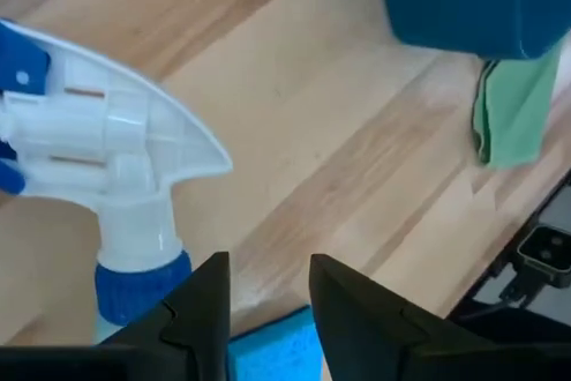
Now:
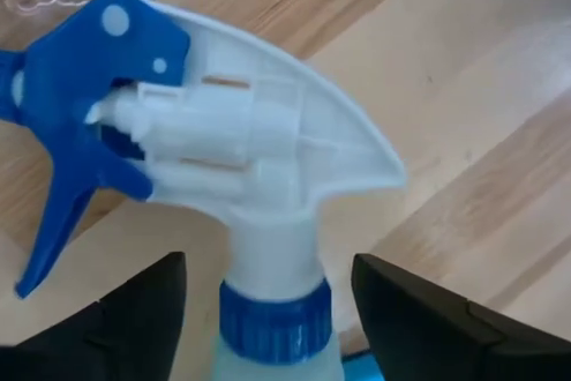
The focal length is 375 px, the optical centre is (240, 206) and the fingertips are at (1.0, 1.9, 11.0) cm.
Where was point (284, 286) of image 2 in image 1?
[147, 258]
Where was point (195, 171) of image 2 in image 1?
[63, 167]
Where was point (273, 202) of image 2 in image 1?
[132, 188]
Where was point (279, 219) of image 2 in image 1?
[137, 201]
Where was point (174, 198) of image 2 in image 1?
[47, 191]
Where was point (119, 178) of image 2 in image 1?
out of view
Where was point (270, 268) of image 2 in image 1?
[134, 242]
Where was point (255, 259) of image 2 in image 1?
[123, 239]
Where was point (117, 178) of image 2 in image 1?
out of view
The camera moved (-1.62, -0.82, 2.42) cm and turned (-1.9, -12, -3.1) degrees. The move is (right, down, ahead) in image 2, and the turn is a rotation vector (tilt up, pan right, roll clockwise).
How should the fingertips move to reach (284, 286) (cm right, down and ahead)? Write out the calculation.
In image 1: (147, 258)
Lens distortion: small
With the camera's turn undone = (147, 258) rotated by (1.9, 12, 3.1) degrees = (225, 241)
Shift in x = 225 - 284 = -59 px
Pixels from centre = 225 - 240 = -15 px
Depth = (focal length * move right - pixels from centre * move ahead) / shift = (375 * (-1.62) - (-15) * 2.42) / (-59) = (-607.5 - (-36.3)) / (-59) = -571.2 / (-59) = 9.7 cm
Right of the camera = (x - centre x) * depth / focal length = (284 - 240) * 9.7 / 375 = 1.1 cm
Down from the camera = (y - centre y) * depth / focal length = (286 - 206) * 9.7 / 375 = 2.1 cm
From the fingertips = (right, down, depth) - fingertips = (1.1, 2.1, 9.7) - (1.0, 1.9, 11.0) = (0.1, 0.2, -1.3) cm
Would closing now pinch that exact spot? yes
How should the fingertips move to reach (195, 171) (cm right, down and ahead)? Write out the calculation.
In image 1: (63, 167)
Lens distortion: small
With the camera's turn undone = (63, 167) rotated by (1.9, 12, 3.1) degrees = (153, 151)
Shift in x = 153 - 195 = -42 px
Pixels from centre = 153 - 240 = -87 px
Depth = (focal length * move right - pixels from centre * move ahead) / shift = (375 * (-1.62) - (-87) * 2.42) / (-42) = (-607.5 - (-210.54)) / (-42) = -396.96 / (-42) = 9.5 cm
Right of the camera = (x - centre x) * depth / focal length = (195 - 240) * 9.5 / 375 = -1.1 cm
Down from the camera = (y - centre y) * depth / focal length = (171 - 206) * 9.5 / 375 = -0.9 cm
From the fingertips = (right, down, depth) - fingertips = (-1.1, -0.9, 9.5) - (1.0, 1.9, 11.0) = (-2.1, -2.8, -1.5) cm
Would closing now pinch that exact spot? no
